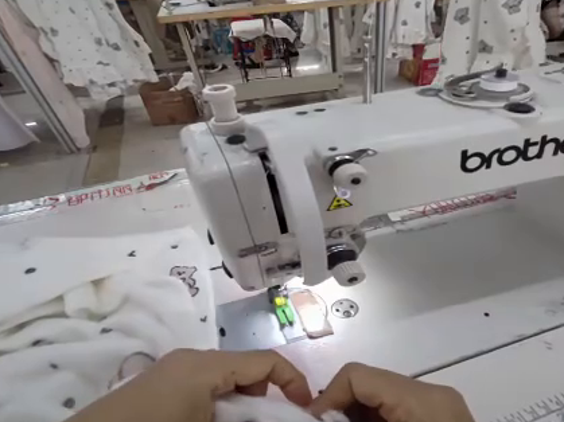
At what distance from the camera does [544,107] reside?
216 millimetres

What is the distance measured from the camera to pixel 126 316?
13.49 inches

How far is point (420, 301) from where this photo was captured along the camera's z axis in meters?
0.354

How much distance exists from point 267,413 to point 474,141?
213 millimetres

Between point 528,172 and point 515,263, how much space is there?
17.7cm

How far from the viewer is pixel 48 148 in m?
2.390

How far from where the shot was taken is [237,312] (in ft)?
1.224

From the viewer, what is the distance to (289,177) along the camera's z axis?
0.166 metres

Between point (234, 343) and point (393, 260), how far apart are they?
0.166 meters

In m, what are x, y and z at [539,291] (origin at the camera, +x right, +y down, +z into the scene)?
(0.218, 0.089, 0.346)

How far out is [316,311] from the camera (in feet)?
1.179

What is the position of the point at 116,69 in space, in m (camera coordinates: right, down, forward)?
(-0.827, -0.947, 2.109)

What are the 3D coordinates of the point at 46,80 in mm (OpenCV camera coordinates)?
(-1176, -872, 2134)

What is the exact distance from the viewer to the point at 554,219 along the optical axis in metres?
0.408

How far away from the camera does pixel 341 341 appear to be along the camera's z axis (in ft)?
1.088
